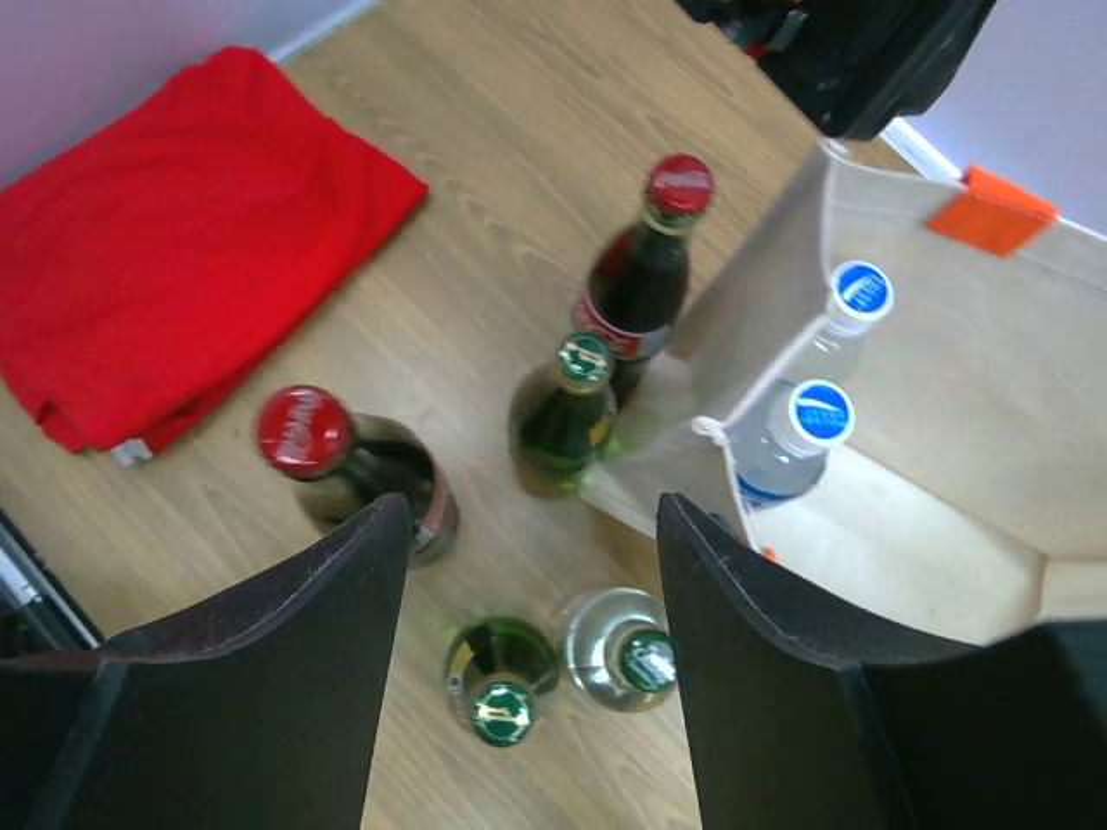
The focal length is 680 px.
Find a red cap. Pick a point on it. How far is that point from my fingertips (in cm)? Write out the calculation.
Where the fingertips would meet: pixel (530, 508), depth ≈ 14.9 cm
Red cap: pixel (305, 427), depth ≈ 19.5 cm
Forward = object depth - fingertip depth = 19.5 - 14.9 = 4.6 cm
Right of the fingertips ≈ -6.7 cm
Down from the fingertips ≈ -1.7 cm
Straight-line distance = √(forward² + right² + down²) = √(4.6² + (-6.7)² + (-1.7)²) = 8.3 cm
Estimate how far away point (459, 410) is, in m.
0.49
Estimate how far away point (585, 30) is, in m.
0.59
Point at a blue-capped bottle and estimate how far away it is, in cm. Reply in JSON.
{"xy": [782, 441], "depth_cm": 29.7}
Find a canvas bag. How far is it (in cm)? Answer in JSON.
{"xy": [955, 519], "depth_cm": 50.1}
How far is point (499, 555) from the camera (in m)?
0.47
